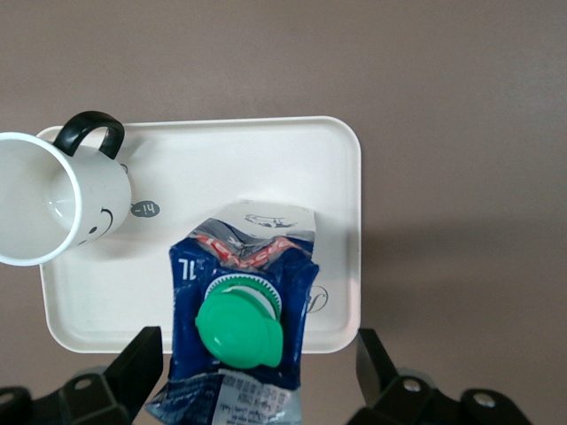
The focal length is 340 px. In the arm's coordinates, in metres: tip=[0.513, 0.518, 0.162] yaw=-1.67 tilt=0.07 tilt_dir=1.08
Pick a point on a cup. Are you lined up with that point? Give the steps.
Cup: pixel (66, 194)
Going straight down, the gripper lands at: (263, 338)
Gap right in the picture ~ -0.204 m
Gap up in the picture ~ 0.066 m
Picture right, in the arm's axes = (cos(yaw), sin(yaw)) = (cos(-1.67), sin(-1.67)) = (-0.099, -0.995)
Picture up, in the arm's axes = (-sin(yaw), cos(yaw)) = (0.995, -0.099)
Move = gap right * picture right + gap up * picture up = -0.204 * (-0.099, -0.995) + 0.066 * (0.995, -0.099) = (0.086, 0.196) m
Goal = tip + move = (0.513, 0.518) + (0.086, 0.196) = (0.599, 0.714) m
Distance to move = sqrt(0.086**2 + 0.196**2) = 0.214 m
Lined up (within 0.02 m)? 0.214 >= 0.02, so no
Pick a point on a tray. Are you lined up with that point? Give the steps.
Tray: pixel (107, 289)
Going straight down, the gripper lands at: (263, 338)
Gap right in the picture ~ -0.177 m
Gap up in the picture ~ -0.030 m (as if seen from straight overhead; perspective puts the point's pixel above the landing spot)
Picture right, in the arm's axes = (cos(yaw), sin(yaw)) = (cos(-1.67), sin(-1.67)) = (-0.099, -0.995)
Picture up, in the arm's axes = (-sin(yaw), cos(yaw)) = (0.995, -0.099)
Move = gap right * picture right + gap up * picture up = -0.177 * (-0.099, -0.995) + (-0.030) * (0.995, -0.099) = (-0.012, 0.179) m
Goal = tip + move = (0.513, 0.518) + (-0.012, 0.179) = (0.501, 0.697) m
Distance to move = sqrt((-0.012)**2 + 0.179**2) = 0.179 m
Lined up (within 0.02 m)? 0.179 >= 0.02, so no
